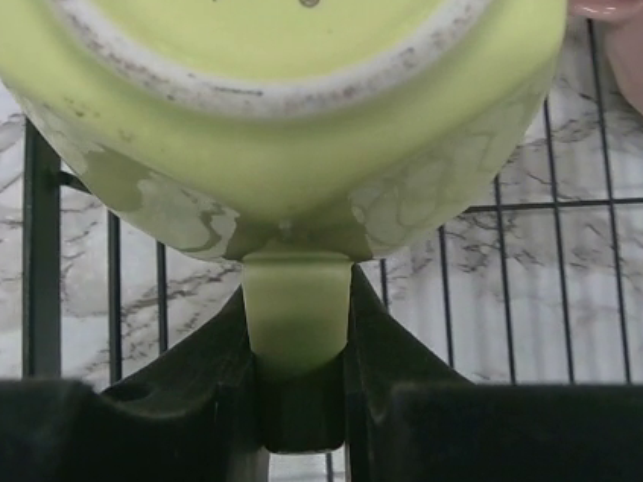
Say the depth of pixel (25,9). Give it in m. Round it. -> Approximately 0.07 m.
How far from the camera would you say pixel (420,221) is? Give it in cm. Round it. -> About 10 cm from the camera.
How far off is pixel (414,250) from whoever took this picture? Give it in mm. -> It's roughly 267 mm from the lens.
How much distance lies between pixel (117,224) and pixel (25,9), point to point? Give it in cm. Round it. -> That's roughly 19 cm.
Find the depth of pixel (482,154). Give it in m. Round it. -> About 0.09 m from the camera.
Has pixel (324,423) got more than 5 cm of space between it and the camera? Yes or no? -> Yes.
